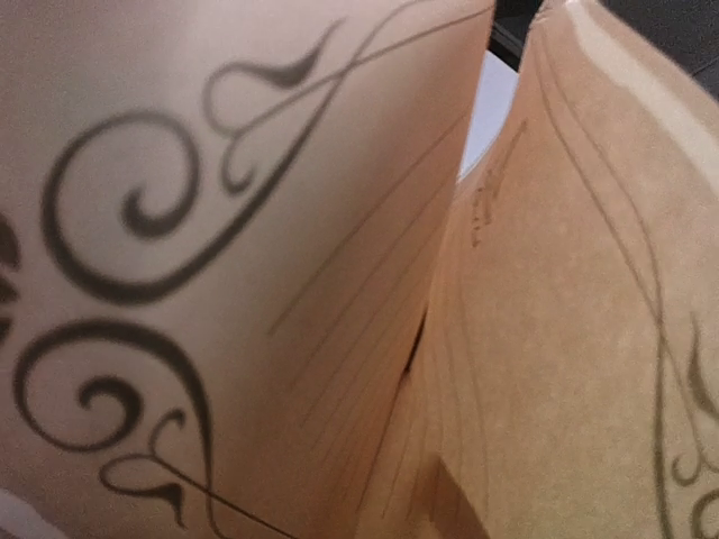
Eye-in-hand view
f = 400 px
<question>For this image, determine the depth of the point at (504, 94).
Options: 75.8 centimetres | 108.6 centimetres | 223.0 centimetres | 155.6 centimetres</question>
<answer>75.8 centimetres</answer>
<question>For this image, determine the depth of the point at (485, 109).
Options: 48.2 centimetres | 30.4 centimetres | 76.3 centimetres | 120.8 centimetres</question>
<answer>76.3 centimetres</answer>
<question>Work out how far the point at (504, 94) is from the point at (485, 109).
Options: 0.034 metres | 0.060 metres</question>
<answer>0.060 metres</answer>
